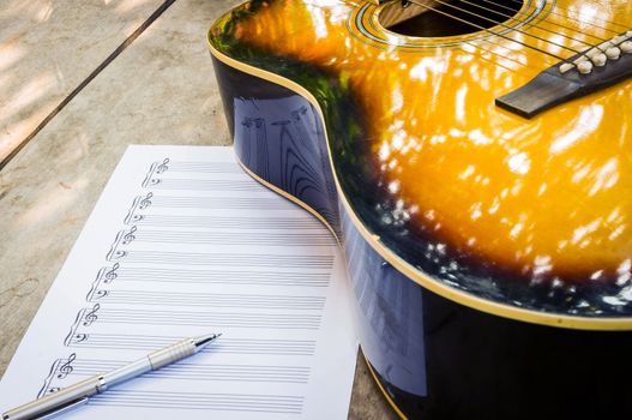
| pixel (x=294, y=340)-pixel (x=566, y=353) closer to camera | pixel (x=566, y=353) |
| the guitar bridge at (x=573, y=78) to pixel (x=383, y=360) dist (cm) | 23.7 |
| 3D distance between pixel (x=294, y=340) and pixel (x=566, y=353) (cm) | 24.1 |
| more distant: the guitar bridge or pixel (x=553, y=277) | guitar bridge |
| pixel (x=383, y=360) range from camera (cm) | 72.0 |
